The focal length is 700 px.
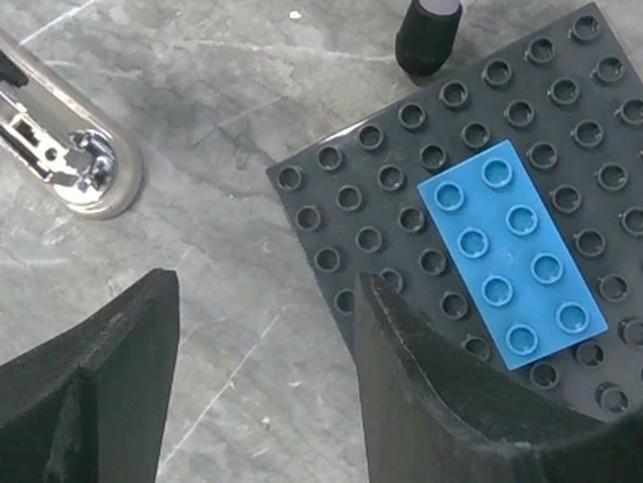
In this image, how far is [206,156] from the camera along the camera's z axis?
0.270m

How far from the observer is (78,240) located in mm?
279

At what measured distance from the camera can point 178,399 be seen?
27.0 cm

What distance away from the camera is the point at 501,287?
0.220m

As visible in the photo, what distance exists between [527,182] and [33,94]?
184 millimetres

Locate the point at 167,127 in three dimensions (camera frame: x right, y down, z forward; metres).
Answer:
(-0.061, -0.045, 0.273)

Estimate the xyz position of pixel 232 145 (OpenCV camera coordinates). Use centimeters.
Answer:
(-3.5, -3.7, 26.8)

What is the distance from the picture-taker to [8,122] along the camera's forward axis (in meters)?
0.251

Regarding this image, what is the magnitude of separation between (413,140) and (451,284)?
2.03 inches

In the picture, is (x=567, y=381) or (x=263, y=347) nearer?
(x=567, y=381)

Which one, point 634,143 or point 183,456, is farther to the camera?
point 183,456

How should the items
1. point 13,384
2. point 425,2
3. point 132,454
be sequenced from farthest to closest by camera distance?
point 425,2
point 132,454
point 13,384

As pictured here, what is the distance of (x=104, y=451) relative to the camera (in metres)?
0.092

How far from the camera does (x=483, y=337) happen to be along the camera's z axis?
0.782 ft

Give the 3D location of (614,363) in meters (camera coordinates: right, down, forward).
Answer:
(0.094, 0.039, 0.234)

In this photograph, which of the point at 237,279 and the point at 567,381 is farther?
the point at 237,279

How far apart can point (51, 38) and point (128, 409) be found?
0.226m

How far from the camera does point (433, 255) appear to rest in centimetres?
24.5

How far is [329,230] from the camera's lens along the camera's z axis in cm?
25.2

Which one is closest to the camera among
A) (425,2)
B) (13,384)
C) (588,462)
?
(588,462)

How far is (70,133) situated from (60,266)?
5.5 centimetres

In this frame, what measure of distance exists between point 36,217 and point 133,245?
4.5 cm

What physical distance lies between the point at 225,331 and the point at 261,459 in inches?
1.91
